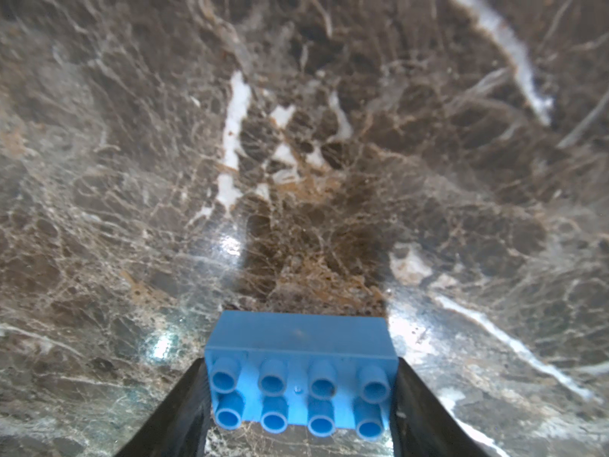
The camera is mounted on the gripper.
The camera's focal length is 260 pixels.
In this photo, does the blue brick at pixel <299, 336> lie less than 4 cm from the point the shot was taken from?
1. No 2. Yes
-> 1. No
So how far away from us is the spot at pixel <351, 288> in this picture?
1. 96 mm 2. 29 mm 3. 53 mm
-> 1. 96 mm
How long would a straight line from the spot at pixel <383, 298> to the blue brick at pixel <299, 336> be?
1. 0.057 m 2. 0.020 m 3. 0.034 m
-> 3. 0.034 m
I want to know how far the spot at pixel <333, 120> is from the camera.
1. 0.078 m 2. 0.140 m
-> 1. 0.078 m
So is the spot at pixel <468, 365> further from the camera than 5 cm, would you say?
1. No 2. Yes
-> 2. Yes
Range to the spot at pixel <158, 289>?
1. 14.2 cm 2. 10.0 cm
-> 2. 10.0 cm
